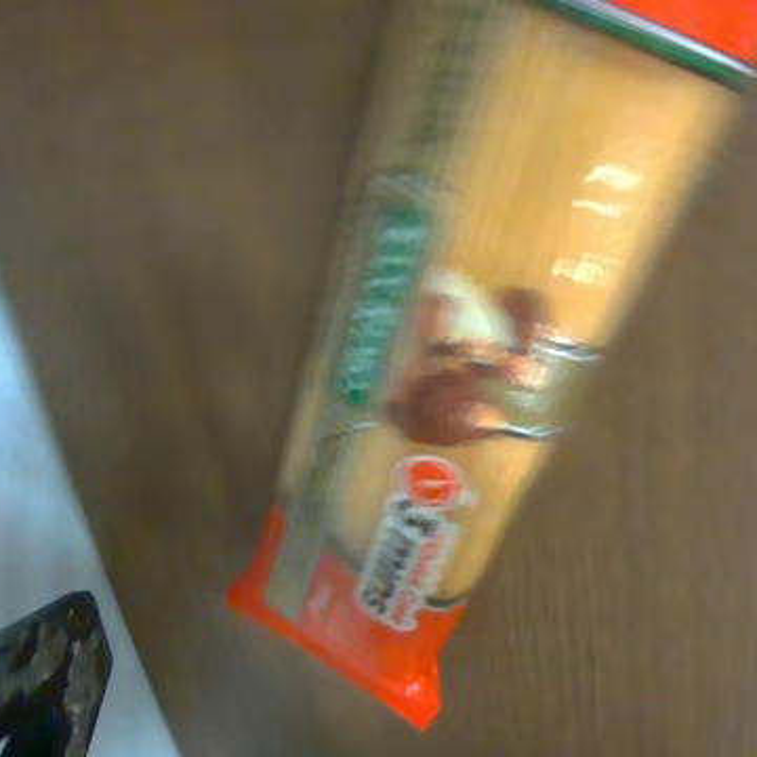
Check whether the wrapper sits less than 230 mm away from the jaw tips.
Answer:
yes
